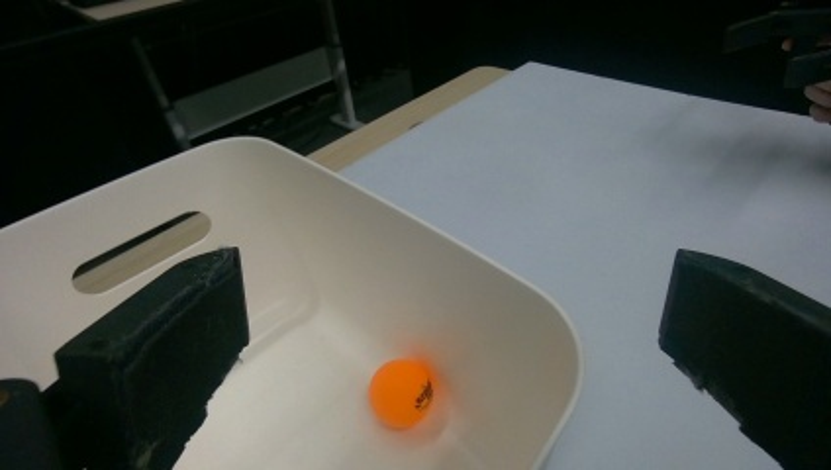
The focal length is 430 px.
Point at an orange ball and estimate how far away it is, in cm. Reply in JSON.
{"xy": [402, 382], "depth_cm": 26.0}
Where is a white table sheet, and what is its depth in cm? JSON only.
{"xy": [581, 171], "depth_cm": 47.2}
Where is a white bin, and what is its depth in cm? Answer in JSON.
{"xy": [371, 292], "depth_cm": 27.5}
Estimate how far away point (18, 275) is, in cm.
23.0
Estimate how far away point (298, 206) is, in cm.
28.6
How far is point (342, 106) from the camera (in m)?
2.086
